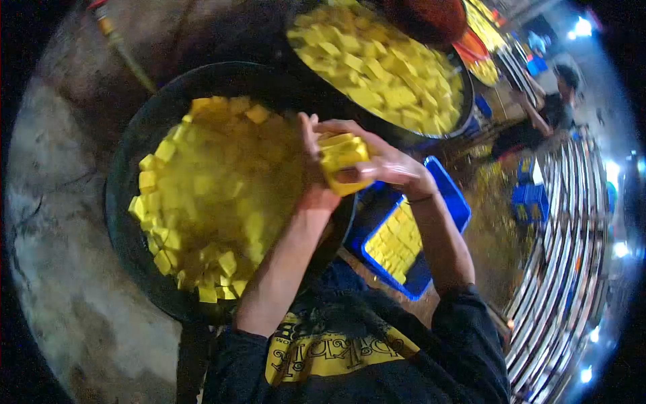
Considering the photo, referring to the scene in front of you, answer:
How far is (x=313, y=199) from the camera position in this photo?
27.1 cm

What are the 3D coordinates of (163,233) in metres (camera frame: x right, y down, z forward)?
(-0.407, 0.076, 0.416)

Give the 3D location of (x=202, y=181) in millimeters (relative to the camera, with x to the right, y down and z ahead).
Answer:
(-311, -59, 473)

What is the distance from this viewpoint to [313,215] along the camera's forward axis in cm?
27.7

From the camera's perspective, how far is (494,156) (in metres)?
1.734

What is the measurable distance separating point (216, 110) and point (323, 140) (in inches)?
15.37

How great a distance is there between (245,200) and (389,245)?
1.946 ft

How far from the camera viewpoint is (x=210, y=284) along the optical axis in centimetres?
43.0

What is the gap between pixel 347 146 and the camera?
9.84 inches

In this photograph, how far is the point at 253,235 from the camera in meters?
0.477

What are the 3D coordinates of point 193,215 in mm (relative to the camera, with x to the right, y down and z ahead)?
(-329, 29, 456)

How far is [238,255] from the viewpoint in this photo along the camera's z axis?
1.513 ft

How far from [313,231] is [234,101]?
1.420 ft

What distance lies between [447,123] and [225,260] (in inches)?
25.19

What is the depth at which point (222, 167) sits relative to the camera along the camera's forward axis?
1.589ft

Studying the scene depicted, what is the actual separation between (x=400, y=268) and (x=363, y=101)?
68.5 cm

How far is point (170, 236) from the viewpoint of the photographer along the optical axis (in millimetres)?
422
